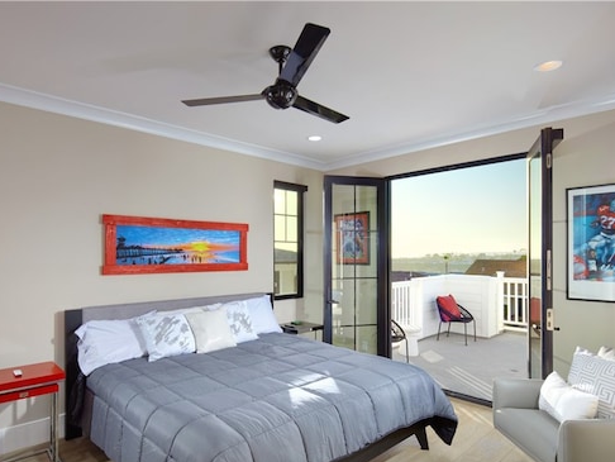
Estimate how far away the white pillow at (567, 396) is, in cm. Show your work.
Endpoints: (541, 385), (595, 417)
Real size ≈ 36.5 cm
Size in the image = √((595 − 541)² + (417 − 385)²) = 63 px
Focal length ≈ 400 px
Depth = focal length × real size ÷ size in the image = 400 × 36.5 ÷ 63 = 231.7 cm
